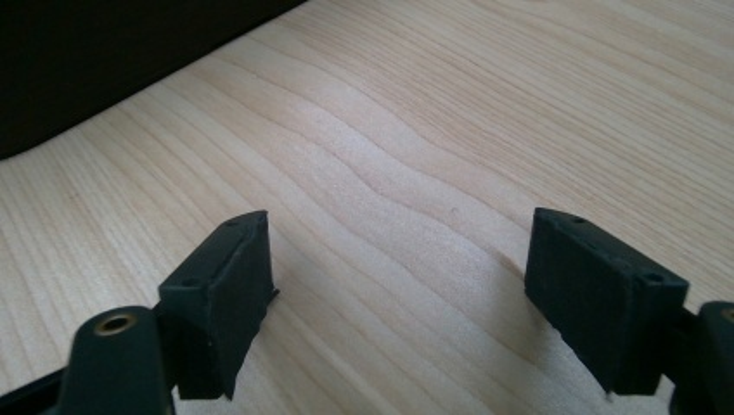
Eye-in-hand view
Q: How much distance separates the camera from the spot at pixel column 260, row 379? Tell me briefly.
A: 9.3 cm.
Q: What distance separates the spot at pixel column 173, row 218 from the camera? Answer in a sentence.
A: It's 11.5 cm away.
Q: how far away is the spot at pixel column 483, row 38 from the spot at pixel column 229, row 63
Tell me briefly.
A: Just about 10.4 cm.
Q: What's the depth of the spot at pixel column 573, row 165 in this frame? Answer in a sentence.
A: It's roughly 12.4 cm from the lens.
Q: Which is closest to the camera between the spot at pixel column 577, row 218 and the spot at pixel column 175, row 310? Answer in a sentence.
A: The spot at pixel column 175, row 310 is nearer.
